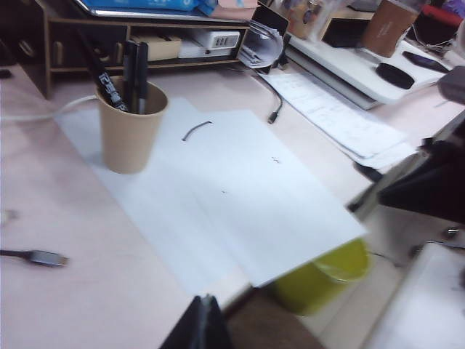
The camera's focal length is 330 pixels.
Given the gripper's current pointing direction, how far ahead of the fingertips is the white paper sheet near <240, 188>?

The white paper sheet near <240, 188> is 31.6 centimetres ahead.

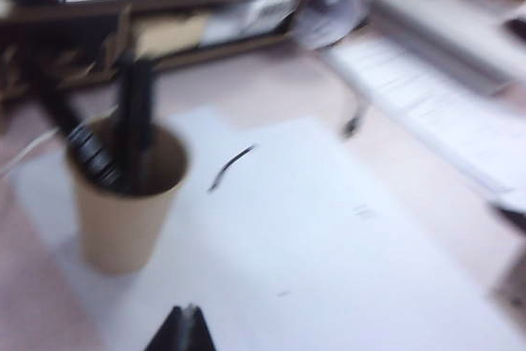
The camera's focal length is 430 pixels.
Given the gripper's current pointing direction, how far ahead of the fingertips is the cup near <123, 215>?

The cup near <123, 215> is 13.3 centimetres ahead.

